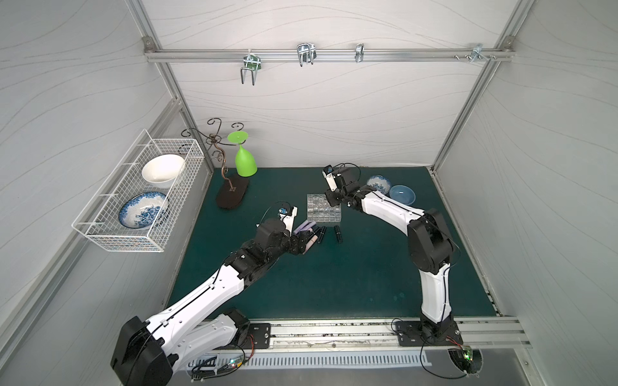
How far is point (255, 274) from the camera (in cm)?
55.0
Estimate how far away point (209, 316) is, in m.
0.491
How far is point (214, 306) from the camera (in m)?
0.488
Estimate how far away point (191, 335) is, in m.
0.529
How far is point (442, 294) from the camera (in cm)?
60.1
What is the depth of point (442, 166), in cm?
124.2
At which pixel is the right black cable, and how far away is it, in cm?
(391, 323), 74.4 cm
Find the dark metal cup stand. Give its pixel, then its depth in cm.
(230, 196), 110.1 cm
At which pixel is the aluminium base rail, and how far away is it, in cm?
(287, 337), 75.7 cm
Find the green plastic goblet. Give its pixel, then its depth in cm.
(246, 166), 94.4 cm
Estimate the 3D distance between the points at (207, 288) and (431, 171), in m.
1.191
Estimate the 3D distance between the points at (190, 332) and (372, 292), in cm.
59.6
